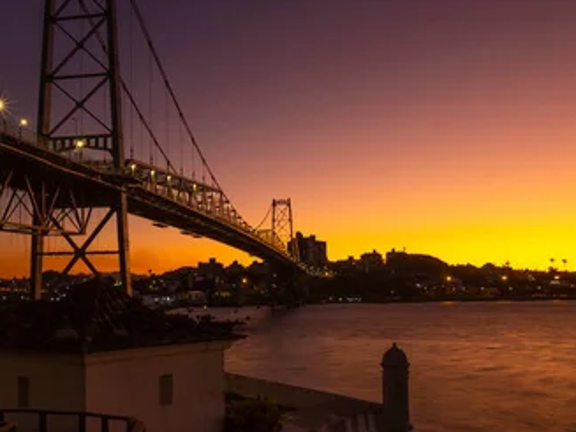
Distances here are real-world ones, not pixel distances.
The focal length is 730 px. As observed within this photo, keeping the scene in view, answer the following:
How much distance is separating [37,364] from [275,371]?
171 ft

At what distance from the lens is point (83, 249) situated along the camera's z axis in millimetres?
53245

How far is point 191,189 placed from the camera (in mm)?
70755

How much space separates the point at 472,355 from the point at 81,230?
4452 centimetres

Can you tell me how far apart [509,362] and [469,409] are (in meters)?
28.9

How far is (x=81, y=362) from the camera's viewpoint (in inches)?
522

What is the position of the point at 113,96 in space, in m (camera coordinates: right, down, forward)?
(-13.43, -9.22, 55.33)

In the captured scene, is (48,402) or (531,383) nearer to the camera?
(48,402)

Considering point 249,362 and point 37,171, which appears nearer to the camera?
point 37,171

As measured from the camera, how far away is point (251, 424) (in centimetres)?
1742

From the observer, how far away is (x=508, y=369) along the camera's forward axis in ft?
218

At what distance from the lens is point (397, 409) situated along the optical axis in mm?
24138

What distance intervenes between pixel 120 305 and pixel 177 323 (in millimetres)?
1369

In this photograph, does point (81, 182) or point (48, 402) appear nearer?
point (48, 402)

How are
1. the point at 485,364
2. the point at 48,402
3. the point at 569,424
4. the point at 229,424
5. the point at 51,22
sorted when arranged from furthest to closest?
1. the point at 485,364
2. the point at 51,22
3. the point at 569,424
4. the point at 229,424
5. the point at 48,402

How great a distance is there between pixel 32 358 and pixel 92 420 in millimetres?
1792

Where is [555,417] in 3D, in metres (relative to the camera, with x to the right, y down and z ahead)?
(15.29, 11.54, 43.55)

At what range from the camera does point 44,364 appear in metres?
13.7

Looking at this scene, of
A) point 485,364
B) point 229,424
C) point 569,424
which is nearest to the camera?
point 229,424

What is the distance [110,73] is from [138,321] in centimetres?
4409

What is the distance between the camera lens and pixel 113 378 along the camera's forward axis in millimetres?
13862

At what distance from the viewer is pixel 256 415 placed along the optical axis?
17.7 meters

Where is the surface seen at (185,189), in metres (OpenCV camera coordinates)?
(-9.76, -2.51, 69.04)
